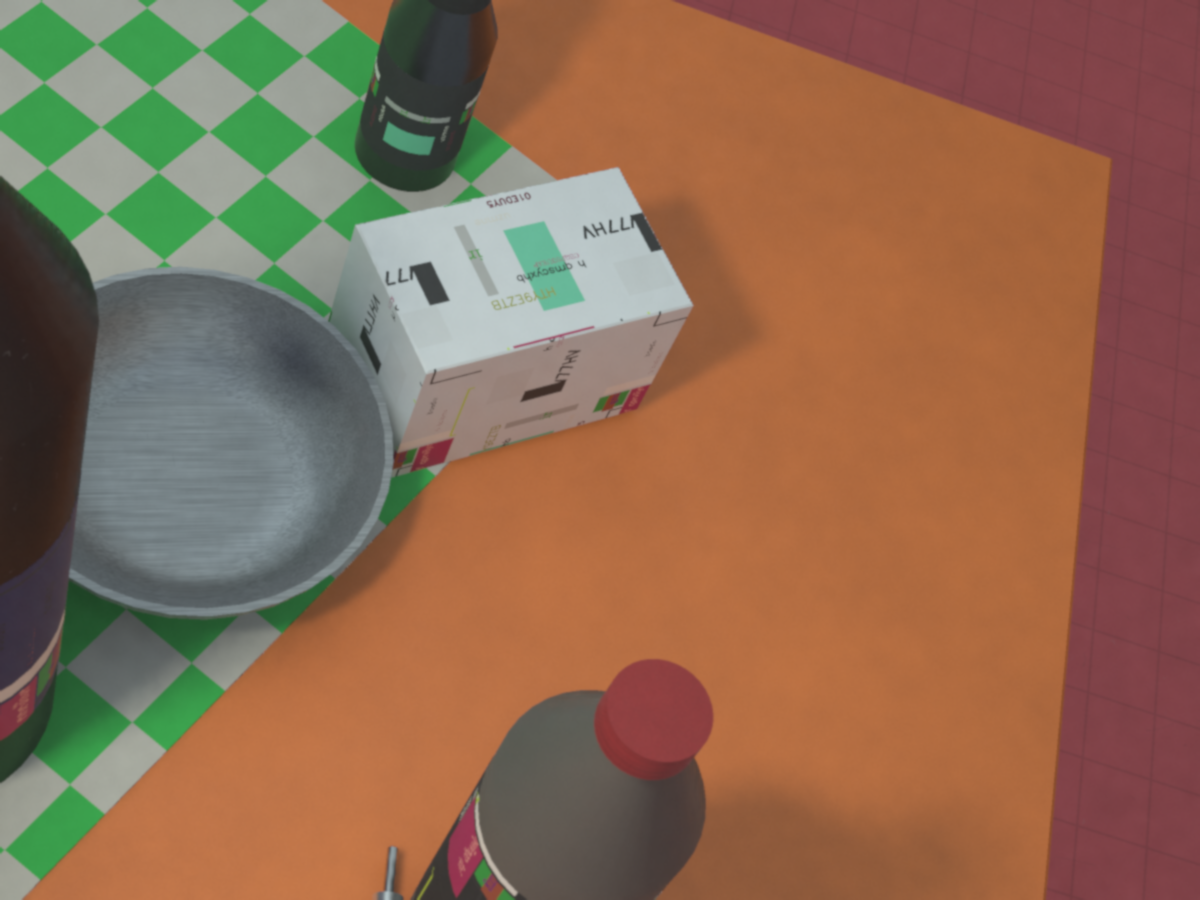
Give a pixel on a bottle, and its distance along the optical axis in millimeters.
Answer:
(585,796), 576 millimeters

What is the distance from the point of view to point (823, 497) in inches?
33.68

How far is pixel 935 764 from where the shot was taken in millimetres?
806

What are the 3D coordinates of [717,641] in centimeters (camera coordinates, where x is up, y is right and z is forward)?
(-7.4, 4.6, 80.7)

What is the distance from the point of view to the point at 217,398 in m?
0.80

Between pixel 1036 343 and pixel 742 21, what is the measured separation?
3.443ft

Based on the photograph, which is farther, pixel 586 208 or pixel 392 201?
pixel 392 201

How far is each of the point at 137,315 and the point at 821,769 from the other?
12.23 inches

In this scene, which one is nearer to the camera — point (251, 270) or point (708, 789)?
point (708, 789)

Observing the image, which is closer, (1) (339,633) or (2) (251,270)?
(1) (339,633)

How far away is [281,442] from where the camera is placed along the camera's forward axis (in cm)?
79.3

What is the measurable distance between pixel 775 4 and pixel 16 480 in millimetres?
1508

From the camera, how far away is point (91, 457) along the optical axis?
2.522 feet

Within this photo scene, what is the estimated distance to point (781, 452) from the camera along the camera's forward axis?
86.1cm

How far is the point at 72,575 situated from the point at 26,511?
16.8cm

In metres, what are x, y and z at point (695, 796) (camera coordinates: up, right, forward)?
(-0.100, 0.027, 0.598)

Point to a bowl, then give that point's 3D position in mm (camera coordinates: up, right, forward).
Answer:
(222, 447), at (1, -142, 786)

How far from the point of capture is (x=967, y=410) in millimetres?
899

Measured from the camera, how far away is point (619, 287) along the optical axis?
2.561 ft
